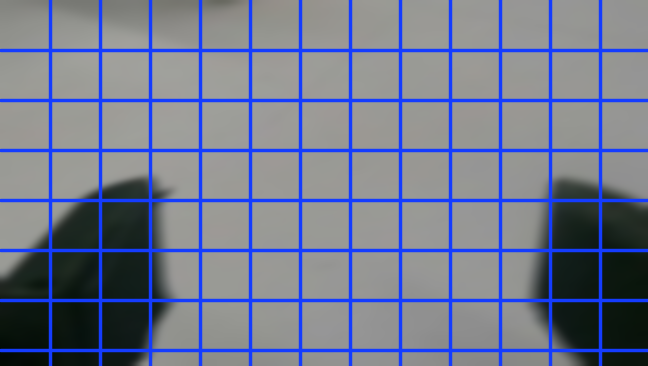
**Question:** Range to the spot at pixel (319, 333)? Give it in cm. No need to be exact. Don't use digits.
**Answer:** Sixteen centimetres.

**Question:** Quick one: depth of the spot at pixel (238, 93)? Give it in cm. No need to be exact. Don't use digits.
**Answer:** Twenty-six centimetres.

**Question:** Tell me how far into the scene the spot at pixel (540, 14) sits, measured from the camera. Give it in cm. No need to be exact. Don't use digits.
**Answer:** Thirty centimetres.

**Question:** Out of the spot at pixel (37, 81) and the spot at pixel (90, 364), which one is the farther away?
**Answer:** The spot at pixel (37, 81).

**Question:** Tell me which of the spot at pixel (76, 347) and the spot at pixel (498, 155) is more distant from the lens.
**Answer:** The spot at pixel (498, 155).

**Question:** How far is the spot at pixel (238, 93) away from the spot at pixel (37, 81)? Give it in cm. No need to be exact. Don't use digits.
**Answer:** Ten centimetres.

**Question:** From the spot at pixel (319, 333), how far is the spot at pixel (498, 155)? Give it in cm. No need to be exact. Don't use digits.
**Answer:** Ten centimetres.

